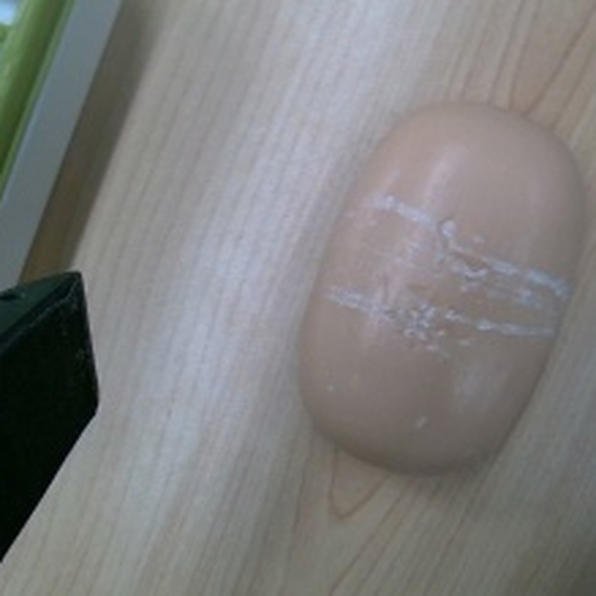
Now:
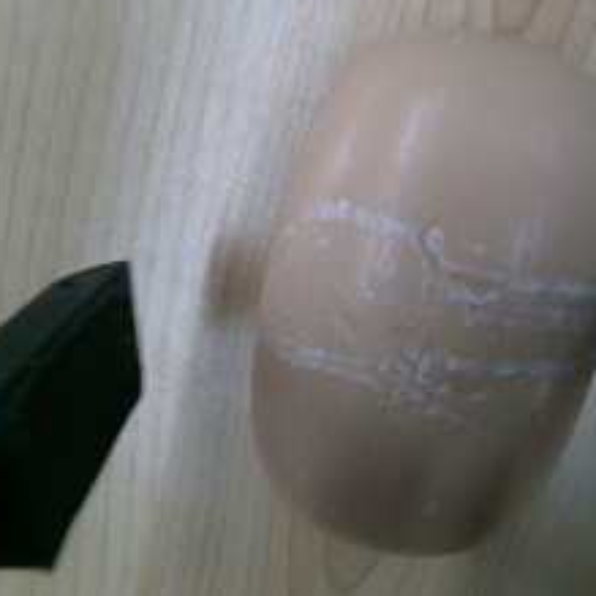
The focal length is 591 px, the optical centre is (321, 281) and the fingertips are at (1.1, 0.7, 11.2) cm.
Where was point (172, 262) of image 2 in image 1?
[255, 238]
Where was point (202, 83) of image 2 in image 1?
[300, 118]
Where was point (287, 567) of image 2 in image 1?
[299, 489]
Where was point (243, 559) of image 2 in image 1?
[264, 481]
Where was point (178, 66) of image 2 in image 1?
[286, 105]
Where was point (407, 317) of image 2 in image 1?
[422, 279]
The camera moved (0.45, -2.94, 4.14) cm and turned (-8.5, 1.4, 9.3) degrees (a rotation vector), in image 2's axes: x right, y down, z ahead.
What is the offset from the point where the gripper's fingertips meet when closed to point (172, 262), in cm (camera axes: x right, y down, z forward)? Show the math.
In image 1: (255, 238)
Lens distortion: small
With the camera's turn undone = (255, 238) rotated by (8.5, -1.4, -9.3) degrees = (225, 161)
Disparity in y = 161 - 262 = -101 px
Pixels from centre = 161 - 281 = -120 px
Depth = (focal length * move down - pixels from centre * move ahead) / disparity = (591 * (-2.94) - (-120) * 4.14) / (-101) = (-1737.54 - (-496.8)) / (-101) = -1240.74 / (-101) = 12.3 cm
Right of the camera = (x - centre x) * depth / focal length = (172 - 321) * 12.3 / 591 = -3.1 cm
Down from the camera = (y - centre y) * depth / focal length = (262 - 281) * 12.3 / 591 = -0.4 cm
From the fingertips = (right, down, depth) - fingertips = (-3.1, -0.4, 12.3) - (1.1, 0.7, 11.2) = (-4.2, -1.1, 1.1) cm
Between the fingers? maybe
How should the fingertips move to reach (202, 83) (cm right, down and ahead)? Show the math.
In image 1: (300, 118)
Lens distortion: small
With the camera's turn undone = (300, 118) rotated by (8.5, -1.4, -9.3) degrees = (249, 26)
Disparity in y = 26 - 83 = -57 px
Pixels from centre = 26 - 281 = -255 px
Depth = (focal length * move down - pixels from centre * move ahead) / disparity = (591 * (-2.94) - (-255) * 4.14) / (-57) = (-1737.54 - (-1055.7)) / (-57) = -681.84 / (-57) = 12.0 cm
Right of the camera = (x - centre x) * depth / focal length = (202 - 321) * 12.0 / 591 = -2.4 cm
Down from the camera = (y - centre y) * depth / focal length = (83 - 281) * 12.0 / 591 = -4.0 cm
From the fingertips = (right, down, depth) - fingertips = (-2.4, -4.0, 12.0) - (1.1, 0.7, 11.2) = (-3.5, -4.7, 0.8) cm
Between the fingers? no
